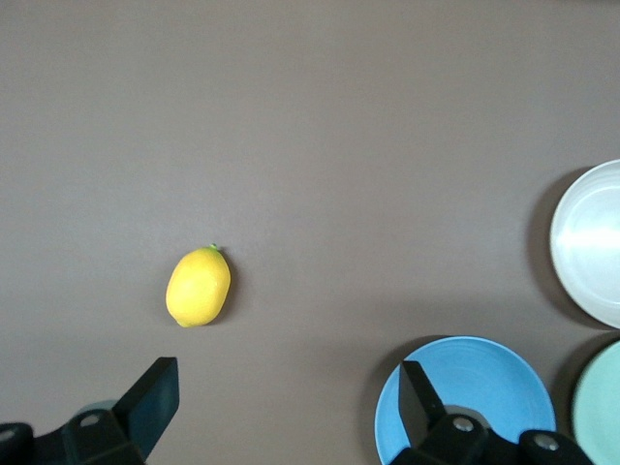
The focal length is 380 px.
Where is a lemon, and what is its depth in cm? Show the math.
Location: (199, 285)
Edges: (183, 326), (214, 244)
Size in the image = √((214 − 183)² + (326 − 244)²) = 88 px
Real size ≈ 9.5 cm
Distance = focal length × real size / size in the image = 380 × 9.5 / 88 = 41.0 cm
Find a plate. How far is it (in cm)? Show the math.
Location: (584, 237)
Edges: (585, 173), (585, 311)
Size in the image = 311 − 173 = 138 px
Real size ≈ 15.9 cm
Distance = focal length × real size / size in the image = 380 × 15.9 / 138 = 43.8 cm
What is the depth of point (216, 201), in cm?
45.1
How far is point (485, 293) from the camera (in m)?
0.444
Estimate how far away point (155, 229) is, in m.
0.447
